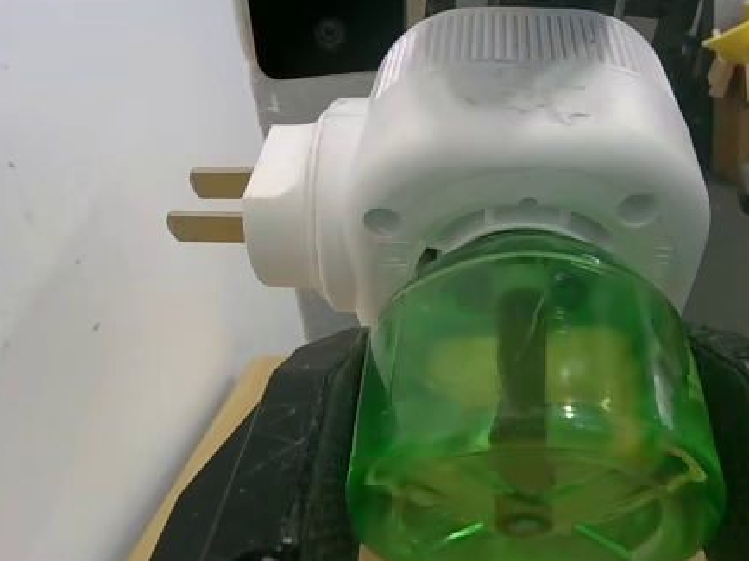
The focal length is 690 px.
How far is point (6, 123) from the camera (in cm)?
31.4
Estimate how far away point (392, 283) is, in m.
0.101
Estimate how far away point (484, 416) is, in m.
0.069
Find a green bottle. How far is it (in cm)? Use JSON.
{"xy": [535, 456], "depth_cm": 6.9}
